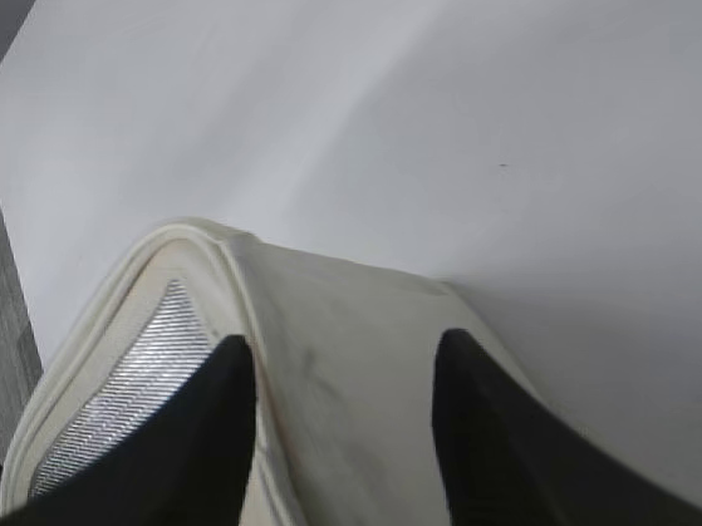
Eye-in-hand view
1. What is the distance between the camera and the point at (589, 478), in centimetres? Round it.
7 centimetres.
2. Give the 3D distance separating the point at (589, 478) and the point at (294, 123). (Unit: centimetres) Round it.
27 centimetres.
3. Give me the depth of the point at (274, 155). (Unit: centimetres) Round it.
33 centimetres.
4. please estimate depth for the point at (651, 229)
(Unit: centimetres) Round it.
22 centimetres.
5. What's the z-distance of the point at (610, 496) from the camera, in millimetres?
68 millimetres.
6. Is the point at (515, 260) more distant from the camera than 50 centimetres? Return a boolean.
False
